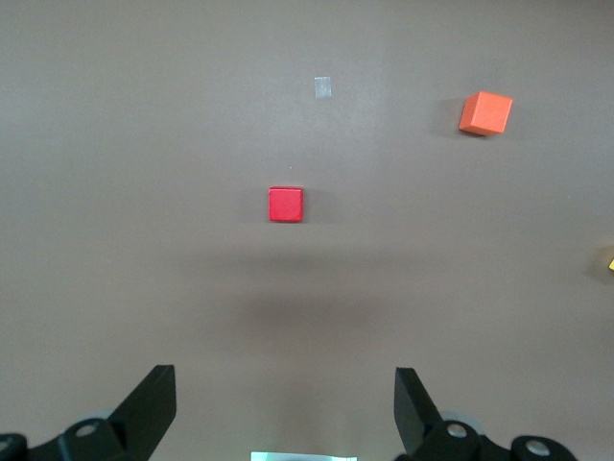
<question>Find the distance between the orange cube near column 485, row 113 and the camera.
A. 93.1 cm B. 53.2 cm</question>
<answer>B.</answer>
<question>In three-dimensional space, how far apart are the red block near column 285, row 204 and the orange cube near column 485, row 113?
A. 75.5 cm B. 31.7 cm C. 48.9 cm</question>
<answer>B.</answer>
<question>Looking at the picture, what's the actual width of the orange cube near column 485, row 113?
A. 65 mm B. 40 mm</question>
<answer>A.</answer>
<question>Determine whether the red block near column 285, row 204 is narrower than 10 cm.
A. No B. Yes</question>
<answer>B.</answer>
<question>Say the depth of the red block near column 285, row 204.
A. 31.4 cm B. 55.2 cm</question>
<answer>B.</answer>
